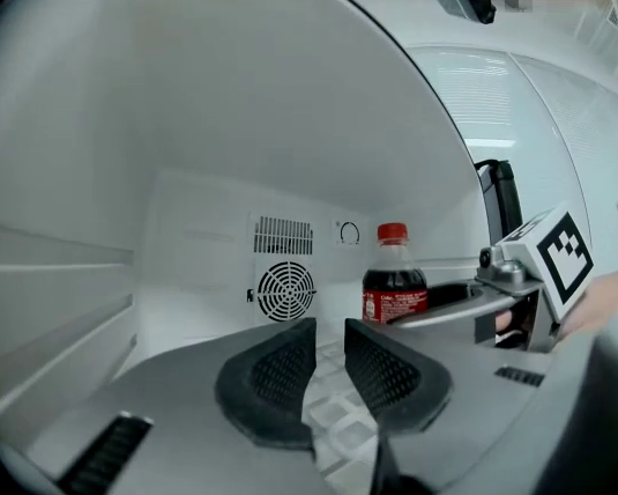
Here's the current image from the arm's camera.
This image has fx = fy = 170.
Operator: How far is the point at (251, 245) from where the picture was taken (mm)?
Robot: 202 millimeters.
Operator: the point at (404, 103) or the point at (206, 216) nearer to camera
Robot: The point at (404, 103).
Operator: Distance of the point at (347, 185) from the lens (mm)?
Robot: 217 millimeters.
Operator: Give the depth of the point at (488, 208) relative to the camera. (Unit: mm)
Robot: 161 millimeters.
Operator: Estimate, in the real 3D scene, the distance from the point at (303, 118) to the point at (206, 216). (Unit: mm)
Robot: 139 millimeters.
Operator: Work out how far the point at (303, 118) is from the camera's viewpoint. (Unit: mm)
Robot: 114 millimeters.
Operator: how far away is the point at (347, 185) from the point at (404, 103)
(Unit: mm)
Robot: 133 millimeters.
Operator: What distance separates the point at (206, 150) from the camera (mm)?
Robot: 144 millimeters.
